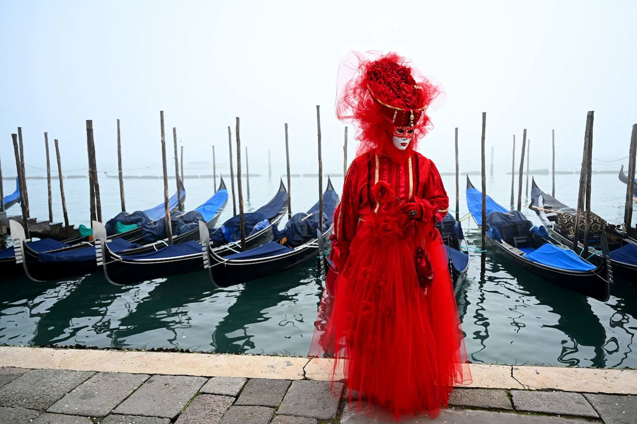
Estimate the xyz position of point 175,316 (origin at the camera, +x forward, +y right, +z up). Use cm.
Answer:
(518, -174, -127)

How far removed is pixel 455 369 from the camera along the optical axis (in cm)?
168

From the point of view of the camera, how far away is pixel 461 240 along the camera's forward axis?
882 cm

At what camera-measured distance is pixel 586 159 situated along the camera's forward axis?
6.51 m

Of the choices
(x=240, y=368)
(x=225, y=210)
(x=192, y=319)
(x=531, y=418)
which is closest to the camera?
(x=531, y=418)

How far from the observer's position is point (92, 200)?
26.5 feet

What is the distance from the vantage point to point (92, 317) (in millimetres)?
5191

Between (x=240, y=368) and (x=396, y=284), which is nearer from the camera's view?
(x=396, y=284)

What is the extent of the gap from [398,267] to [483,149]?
249 inches

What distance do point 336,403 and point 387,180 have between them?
0.89 metres

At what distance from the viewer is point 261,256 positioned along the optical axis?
612 centimetres

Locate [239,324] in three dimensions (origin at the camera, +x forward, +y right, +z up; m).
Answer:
(4.90, -0.91, -1.30)

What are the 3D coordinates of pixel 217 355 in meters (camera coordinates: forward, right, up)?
(2.15, -0.51, -0.73)

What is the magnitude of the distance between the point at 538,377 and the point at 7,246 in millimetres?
10107

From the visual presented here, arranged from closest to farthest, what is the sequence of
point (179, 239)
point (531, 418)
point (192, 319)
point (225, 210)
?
1. point (531, 418)
2. point (192, 319)
3. point (179, 239)
4. point (225, 210)

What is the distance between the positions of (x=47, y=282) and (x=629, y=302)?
26.5 feet

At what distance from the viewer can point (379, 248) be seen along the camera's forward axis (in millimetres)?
1651

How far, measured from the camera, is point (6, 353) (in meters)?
2.25

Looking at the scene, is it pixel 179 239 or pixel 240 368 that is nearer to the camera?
pixel 240 368

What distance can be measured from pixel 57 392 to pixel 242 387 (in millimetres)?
791

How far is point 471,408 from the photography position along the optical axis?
1.58 meters

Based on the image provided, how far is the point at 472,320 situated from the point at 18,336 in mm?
5051

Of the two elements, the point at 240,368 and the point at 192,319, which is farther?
the point at 192,319
